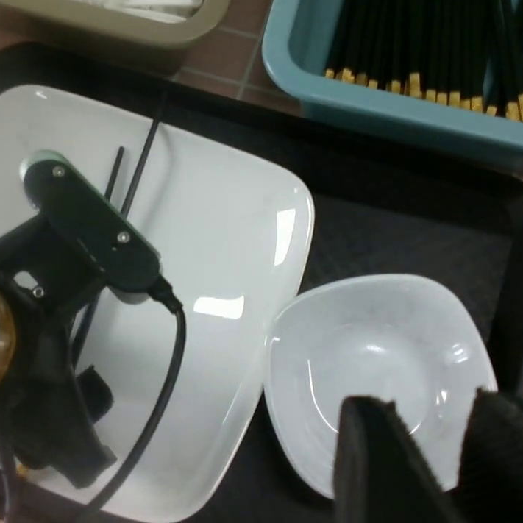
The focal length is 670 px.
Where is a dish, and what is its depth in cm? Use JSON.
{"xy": [373, 336], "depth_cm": 41.0}
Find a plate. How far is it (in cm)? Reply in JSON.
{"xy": [223, 205], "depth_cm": 43.9}
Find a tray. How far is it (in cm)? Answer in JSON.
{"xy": [422, 215], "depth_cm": 43.7}
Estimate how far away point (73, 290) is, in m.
0.294
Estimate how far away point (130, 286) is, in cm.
29.5
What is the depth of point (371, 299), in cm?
39.9
